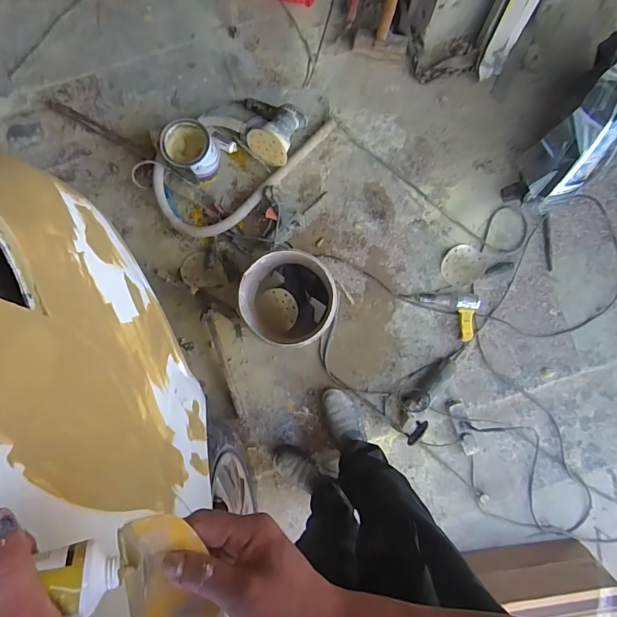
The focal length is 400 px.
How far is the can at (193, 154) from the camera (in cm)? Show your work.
Endpoints: (191, 118), (191, 182)
Physical span ≈ 20.1 cm
Span in the image = 182 - 118 = 64 px
Distance from the camera = focal length * physical span / span in the image = 400 * 20.1 / 64 = 125.6 cm
